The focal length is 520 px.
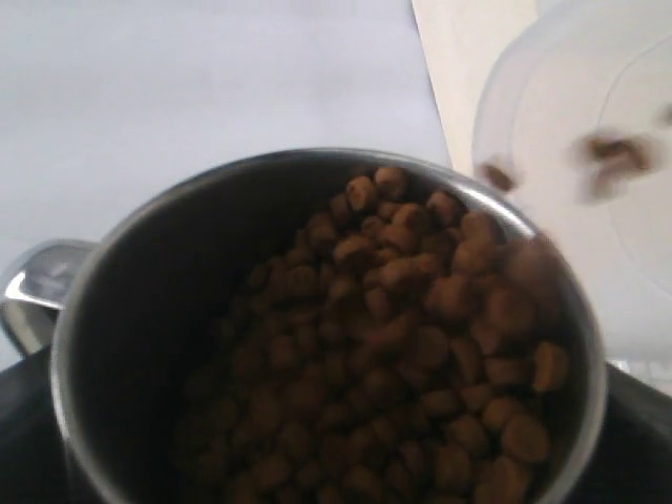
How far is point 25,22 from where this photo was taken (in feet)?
1.293

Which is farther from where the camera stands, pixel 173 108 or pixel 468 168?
pixel 468 168

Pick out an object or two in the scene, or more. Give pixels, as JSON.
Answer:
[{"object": "held mug", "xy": [138, 348]}]

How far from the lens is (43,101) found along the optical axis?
386mm

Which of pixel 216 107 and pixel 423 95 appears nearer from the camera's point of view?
pixel 216 107

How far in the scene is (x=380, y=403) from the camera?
7.8 centimetres

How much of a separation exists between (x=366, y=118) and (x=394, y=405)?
0.420 m

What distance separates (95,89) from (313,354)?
0.382 metres

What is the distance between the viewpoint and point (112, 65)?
0.411 meters

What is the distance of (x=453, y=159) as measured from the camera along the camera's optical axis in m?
0.483

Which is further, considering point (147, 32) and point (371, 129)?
point (371, 129)

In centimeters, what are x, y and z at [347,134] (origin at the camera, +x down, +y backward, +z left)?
(-8.4, -46.6, -1.2)

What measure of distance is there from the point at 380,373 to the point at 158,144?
1.202 ft

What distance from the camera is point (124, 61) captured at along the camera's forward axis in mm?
414

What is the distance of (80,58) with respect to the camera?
0.403 meters

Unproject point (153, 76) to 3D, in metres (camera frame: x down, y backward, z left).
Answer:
(-0.123, -0.420, 0.145)

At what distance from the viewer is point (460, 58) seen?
44.9 cm

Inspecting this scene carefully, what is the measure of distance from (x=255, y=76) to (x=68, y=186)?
17.6cm
